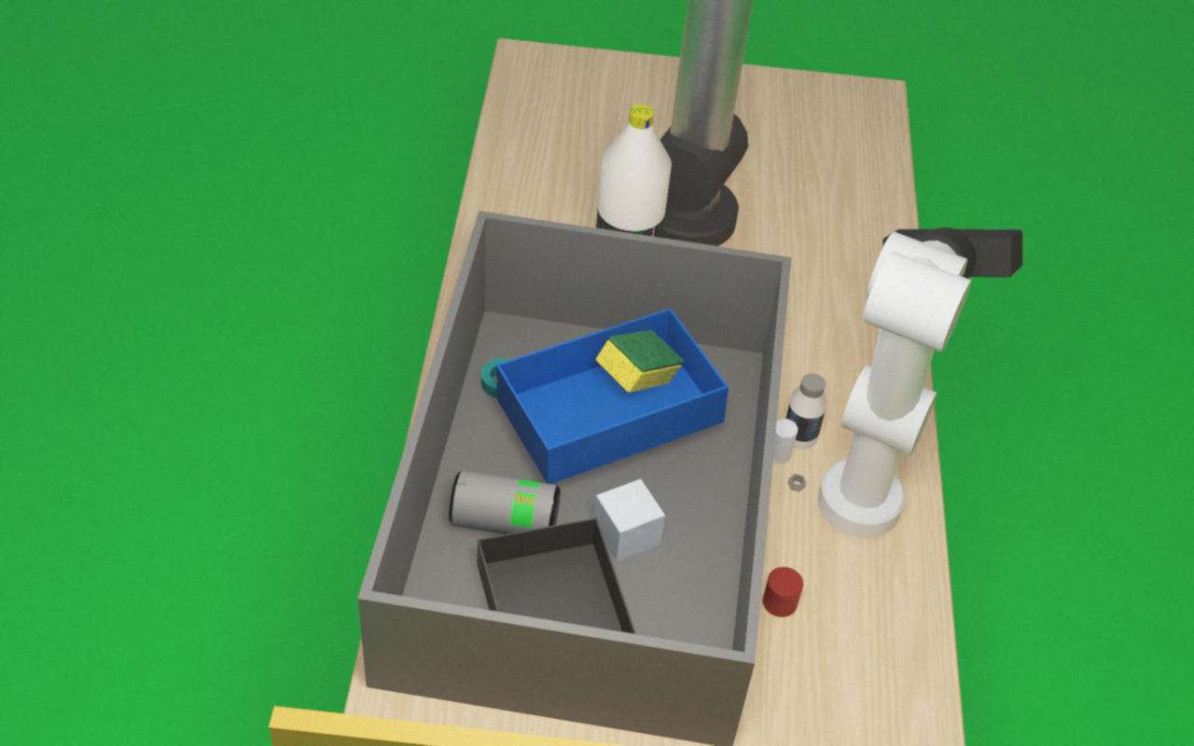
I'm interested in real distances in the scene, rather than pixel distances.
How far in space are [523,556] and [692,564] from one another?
0.650ft

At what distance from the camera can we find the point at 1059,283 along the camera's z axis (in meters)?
3.271

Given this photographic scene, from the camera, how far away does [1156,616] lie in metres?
2.686

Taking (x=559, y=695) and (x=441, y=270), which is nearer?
(x=559, y=695)

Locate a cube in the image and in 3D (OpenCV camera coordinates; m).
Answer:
(629, 519), at (0.037, 0.169, 1.721)

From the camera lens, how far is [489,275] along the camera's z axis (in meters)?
1.969

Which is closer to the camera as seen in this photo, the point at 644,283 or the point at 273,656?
the point at 644,283

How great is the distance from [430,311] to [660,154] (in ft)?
4.266

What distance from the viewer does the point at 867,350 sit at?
2019 mm

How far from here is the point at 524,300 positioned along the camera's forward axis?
199.3 centimetres

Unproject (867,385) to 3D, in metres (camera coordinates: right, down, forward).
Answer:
(0.301, 0.014, 1.665)

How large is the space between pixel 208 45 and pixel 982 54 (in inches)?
76.69

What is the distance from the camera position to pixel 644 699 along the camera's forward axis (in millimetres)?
1555

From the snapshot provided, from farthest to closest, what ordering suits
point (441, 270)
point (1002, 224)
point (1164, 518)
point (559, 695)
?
point (1002, 224) > point (441, 270) > point (1164, 518) > point (559, 695)

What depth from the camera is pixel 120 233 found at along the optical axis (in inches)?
125.48

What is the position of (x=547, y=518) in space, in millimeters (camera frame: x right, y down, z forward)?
(-57, 168, 1721)

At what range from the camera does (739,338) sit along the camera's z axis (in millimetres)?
1984

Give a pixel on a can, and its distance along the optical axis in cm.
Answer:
[502,504], 172.4 cm

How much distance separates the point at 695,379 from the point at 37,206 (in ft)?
6.327
